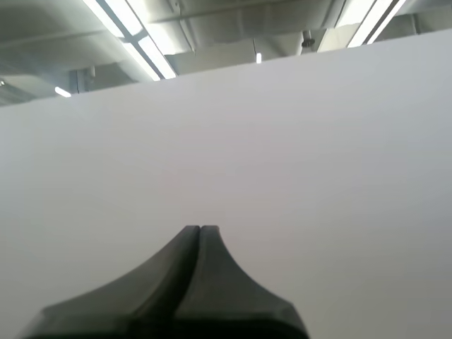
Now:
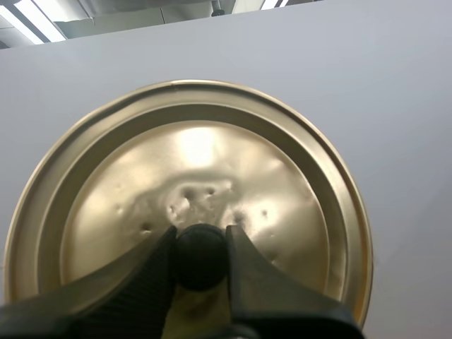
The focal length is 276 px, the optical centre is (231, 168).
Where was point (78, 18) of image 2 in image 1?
[183, 50]
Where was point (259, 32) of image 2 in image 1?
[366, 64]
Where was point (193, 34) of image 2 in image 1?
[302, 66]
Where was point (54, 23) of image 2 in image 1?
[164, 56]
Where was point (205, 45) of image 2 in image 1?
[313, 76]
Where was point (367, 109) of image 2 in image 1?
out of view
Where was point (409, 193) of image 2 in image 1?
out of view
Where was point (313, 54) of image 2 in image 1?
[424, 84]
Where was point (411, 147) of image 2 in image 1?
out of view
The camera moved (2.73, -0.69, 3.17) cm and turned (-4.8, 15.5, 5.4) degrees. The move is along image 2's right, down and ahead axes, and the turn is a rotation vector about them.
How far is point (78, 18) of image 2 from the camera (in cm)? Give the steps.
Same point in image 1: (183, 50)
Lens distortion: small
Corrected for the turn = (183, 50) rotated by (4.8, -15.5, -5.4) degrees = (82, 18)
Parallax in x = 82 - 78 = 4 px, too small to triangulate
Depth by eye: about 233.0 cm
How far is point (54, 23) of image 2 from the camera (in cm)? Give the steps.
Same point in image 1: (164, 56)
Lens distortion: small
Corrected for the turn = (164, 56) rotated by (4.8, -15.5, -5.4) degrees = (58, 24)
Parallax in x = 58 - 54 = 4 px, too small to triangulate
Depth by eye: about 220.9 cm
